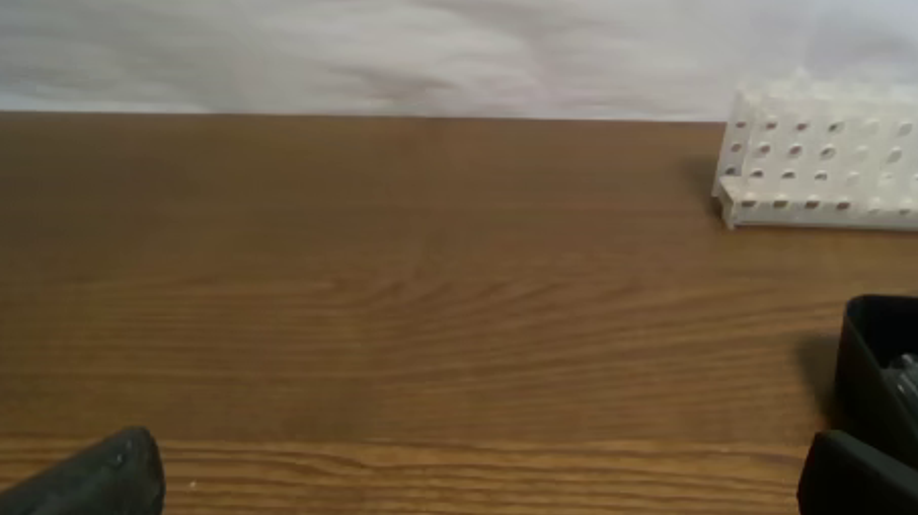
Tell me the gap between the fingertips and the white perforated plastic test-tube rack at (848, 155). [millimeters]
437mm.
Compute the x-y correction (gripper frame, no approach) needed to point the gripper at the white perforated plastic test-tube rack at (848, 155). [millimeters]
Right 229mm and down 79mm.
